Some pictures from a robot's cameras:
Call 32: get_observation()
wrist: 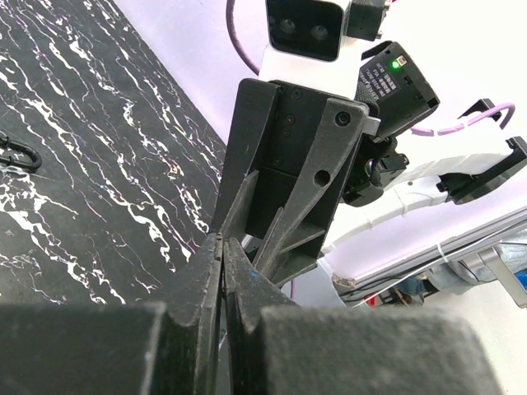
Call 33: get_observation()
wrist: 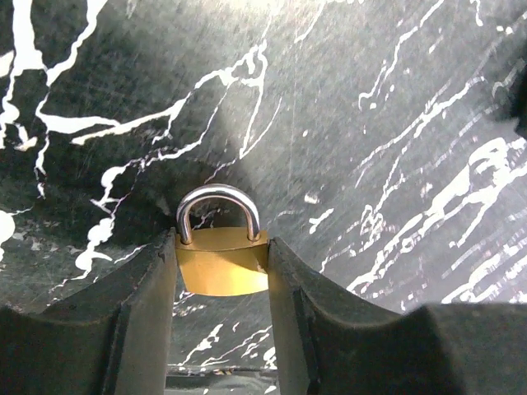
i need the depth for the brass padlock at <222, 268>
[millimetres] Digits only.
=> 139
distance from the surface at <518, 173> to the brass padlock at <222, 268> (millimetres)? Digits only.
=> 191
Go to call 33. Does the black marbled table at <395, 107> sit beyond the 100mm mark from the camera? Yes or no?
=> yes
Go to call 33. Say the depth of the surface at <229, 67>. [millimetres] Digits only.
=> 111
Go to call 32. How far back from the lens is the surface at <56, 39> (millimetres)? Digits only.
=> 558
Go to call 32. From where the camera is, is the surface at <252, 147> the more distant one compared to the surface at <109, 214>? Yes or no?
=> no
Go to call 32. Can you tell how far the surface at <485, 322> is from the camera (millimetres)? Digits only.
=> 2821
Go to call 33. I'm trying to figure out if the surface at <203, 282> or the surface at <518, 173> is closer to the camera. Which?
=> surface at <203, 282>
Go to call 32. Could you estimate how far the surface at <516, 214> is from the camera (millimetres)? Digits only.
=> 737
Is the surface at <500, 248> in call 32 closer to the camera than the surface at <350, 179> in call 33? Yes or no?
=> no
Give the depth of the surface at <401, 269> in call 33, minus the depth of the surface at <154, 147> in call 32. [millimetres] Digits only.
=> -367
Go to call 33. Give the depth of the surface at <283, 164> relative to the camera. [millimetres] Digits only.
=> 145
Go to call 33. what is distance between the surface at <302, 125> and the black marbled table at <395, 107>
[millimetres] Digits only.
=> 42
